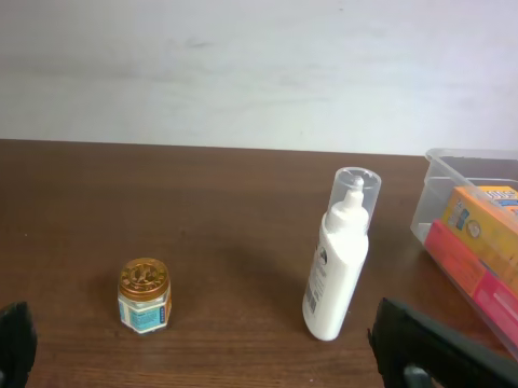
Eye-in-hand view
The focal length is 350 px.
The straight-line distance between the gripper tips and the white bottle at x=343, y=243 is 17.2 cm.
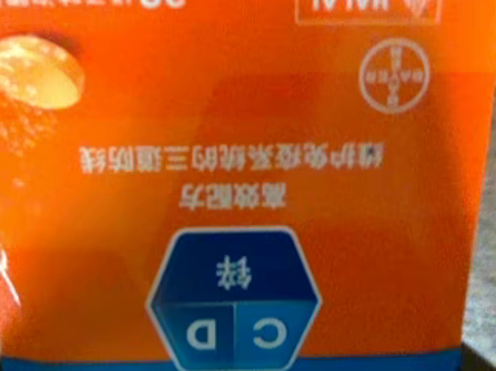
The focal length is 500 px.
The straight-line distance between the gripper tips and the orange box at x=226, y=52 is 6.0 cm.
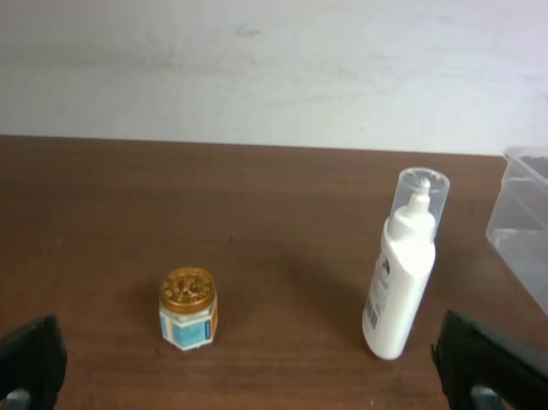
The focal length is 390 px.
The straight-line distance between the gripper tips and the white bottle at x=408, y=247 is 17.3 cm.
